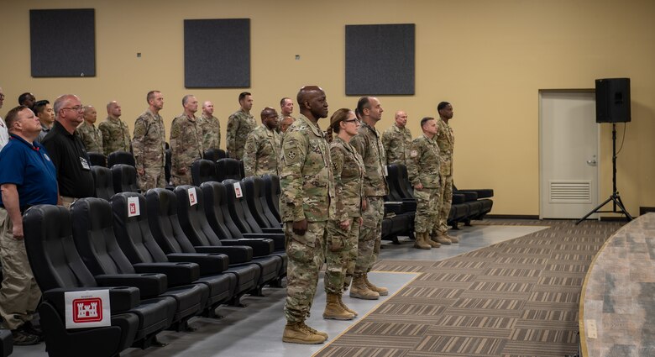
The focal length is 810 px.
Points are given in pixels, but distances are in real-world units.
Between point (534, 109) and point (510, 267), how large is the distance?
584cm

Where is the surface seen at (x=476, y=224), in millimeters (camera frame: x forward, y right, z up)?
(12914, 2373, -735)

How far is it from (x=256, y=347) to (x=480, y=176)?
9.38m

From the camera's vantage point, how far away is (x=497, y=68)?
45.0ft

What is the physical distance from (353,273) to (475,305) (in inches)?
40.1

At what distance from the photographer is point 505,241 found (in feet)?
34.9

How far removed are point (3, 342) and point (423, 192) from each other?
22.8 feet

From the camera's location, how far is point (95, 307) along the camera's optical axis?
13.2ft

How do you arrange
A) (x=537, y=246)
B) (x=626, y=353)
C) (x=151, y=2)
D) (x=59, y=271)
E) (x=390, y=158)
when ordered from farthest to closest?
(x=151, y=2)
(x=390, y=158)
(x=537, y=246)
(x=59, y=271)
(x=626, y=353)

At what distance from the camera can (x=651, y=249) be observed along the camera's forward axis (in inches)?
263

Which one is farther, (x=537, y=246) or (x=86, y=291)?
(x=537, y=246)

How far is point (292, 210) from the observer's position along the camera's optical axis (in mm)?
4961

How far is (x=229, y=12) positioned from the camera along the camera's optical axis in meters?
14.4

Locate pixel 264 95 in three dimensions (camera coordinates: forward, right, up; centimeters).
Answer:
(1428, -112, 146)

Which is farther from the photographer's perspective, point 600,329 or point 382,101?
point 382,101

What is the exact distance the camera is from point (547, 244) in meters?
10.3

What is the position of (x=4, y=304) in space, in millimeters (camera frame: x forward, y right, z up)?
(5059, -2013, -785)

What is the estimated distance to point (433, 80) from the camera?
13883mm

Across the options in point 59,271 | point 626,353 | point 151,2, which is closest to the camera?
point 626,353

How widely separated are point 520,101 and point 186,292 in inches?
394

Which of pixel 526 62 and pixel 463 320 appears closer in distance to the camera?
pixel 463 320

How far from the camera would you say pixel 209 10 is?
14.4m

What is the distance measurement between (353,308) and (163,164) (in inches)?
181
